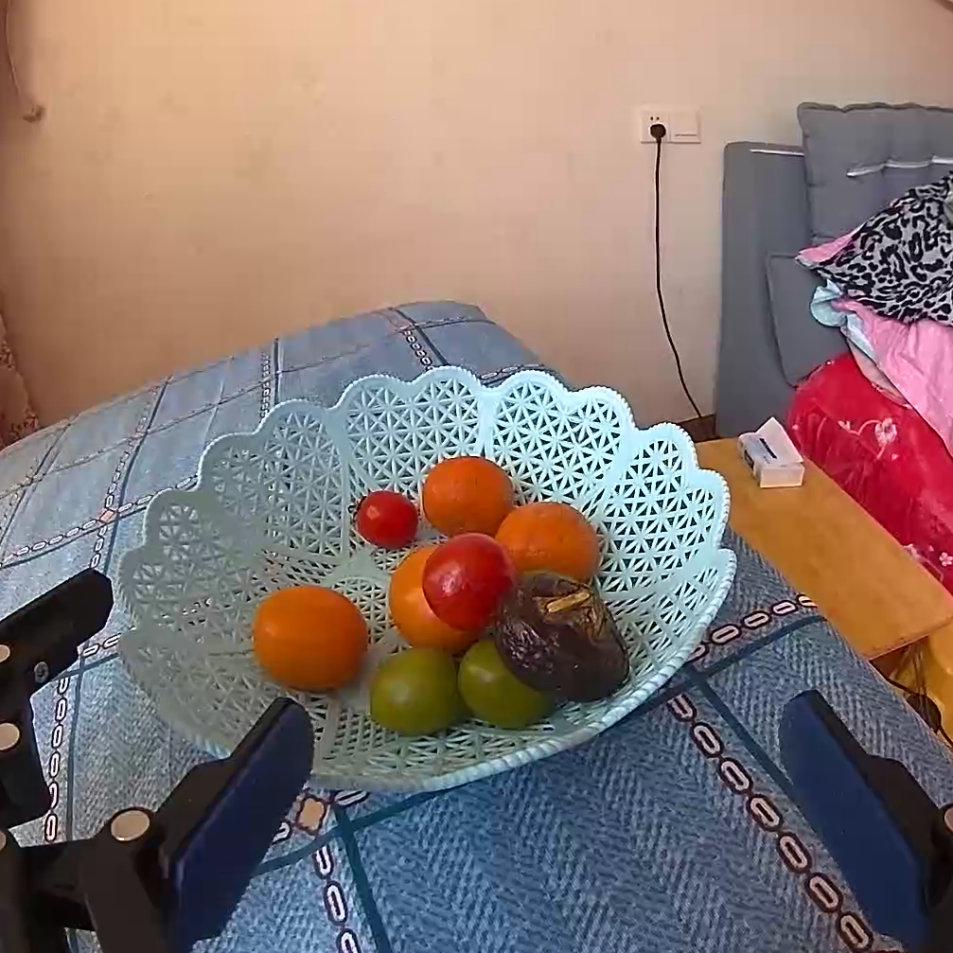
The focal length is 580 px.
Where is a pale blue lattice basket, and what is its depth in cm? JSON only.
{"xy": [240, 516], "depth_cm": 22.7}
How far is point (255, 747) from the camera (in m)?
0.082
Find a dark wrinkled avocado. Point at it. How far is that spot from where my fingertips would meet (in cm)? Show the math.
Where the fingertips would meet: at (552, 694), depth: about 12.9 cm
Dark wrinkled avocado: at (564, 636), depth: about 14.6 cm
Ahead = object depth - fingertip depth = 14.6 - 12.9 = 1.7 cm
Right of the fingertips: about 0.3 cm
Down from the fingertips: about -1.1 cm
Straight-line distance = sqrt(ahead^2 + right^2 + down^2) = sqrt(1.7^2 + 0.3^2 + (-1.1)^2) = 2.0 cm
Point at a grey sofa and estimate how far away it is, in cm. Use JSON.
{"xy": [780, 241], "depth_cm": 125.5}
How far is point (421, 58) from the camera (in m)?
0.860
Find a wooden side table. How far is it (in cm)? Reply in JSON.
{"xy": [827, 544], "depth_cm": 90.9}
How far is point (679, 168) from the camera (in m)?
1.194
